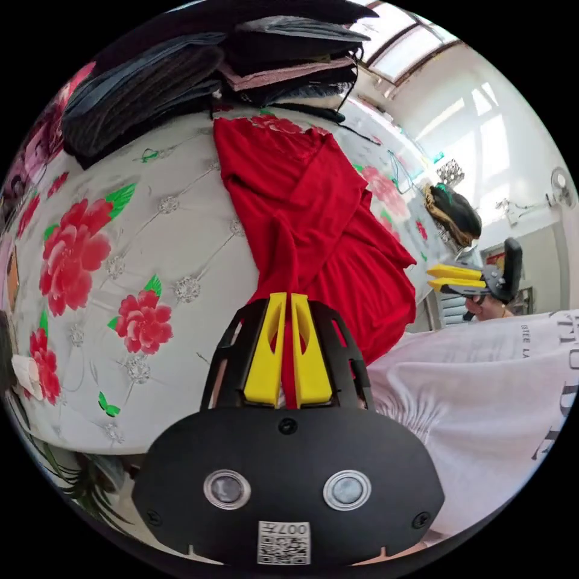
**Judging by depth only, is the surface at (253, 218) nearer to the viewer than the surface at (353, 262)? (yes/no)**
Yes

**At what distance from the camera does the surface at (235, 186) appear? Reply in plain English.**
I'd say 23.3 cm.

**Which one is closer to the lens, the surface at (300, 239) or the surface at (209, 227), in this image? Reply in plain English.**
Going with the surface at (209, 227).

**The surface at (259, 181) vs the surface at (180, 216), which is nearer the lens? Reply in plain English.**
Should be the surface at (180, 216).

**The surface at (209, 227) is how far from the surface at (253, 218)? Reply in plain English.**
Just about 6.5 cm.

